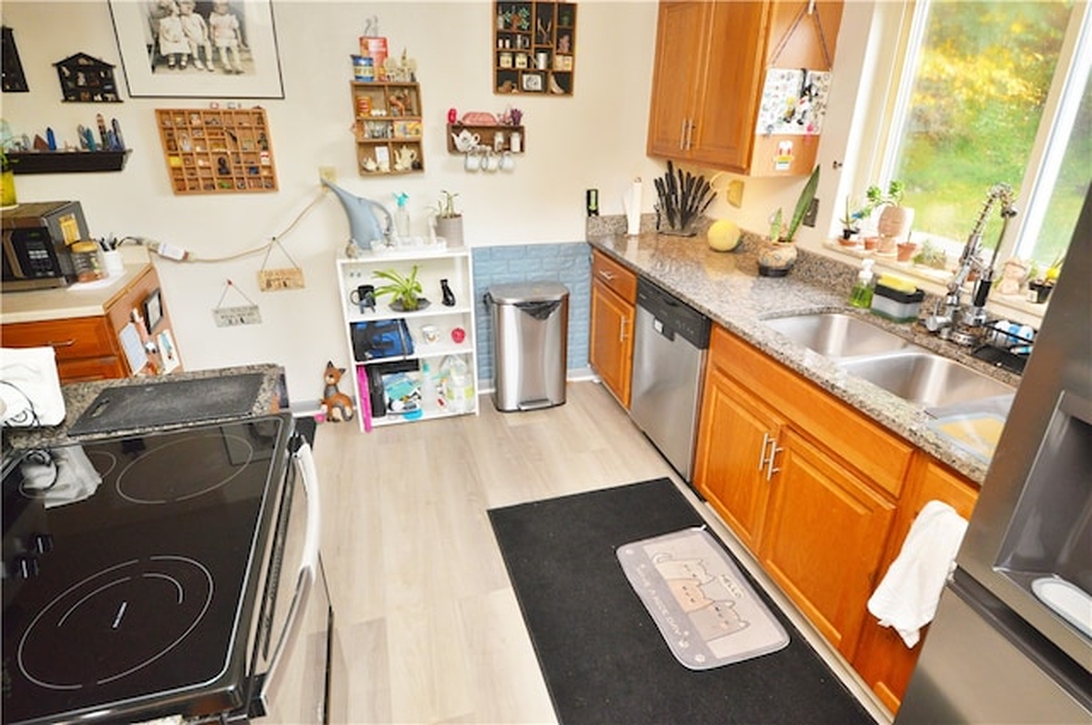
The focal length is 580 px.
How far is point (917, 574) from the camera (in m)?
1.308
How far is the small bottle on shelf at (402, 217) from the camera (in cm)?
288.9
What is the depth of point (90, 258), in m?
2.371
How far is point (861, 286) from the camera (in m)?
2.109
